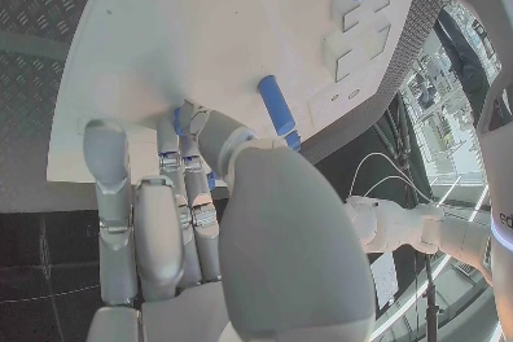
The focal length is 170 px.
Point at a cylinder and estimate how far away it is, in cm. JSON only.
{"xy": [270, 90], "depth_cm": 12.9}
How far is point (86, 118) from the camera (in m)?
0.093
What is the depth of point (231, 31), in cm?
9.4
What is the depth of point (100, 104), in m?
0.091
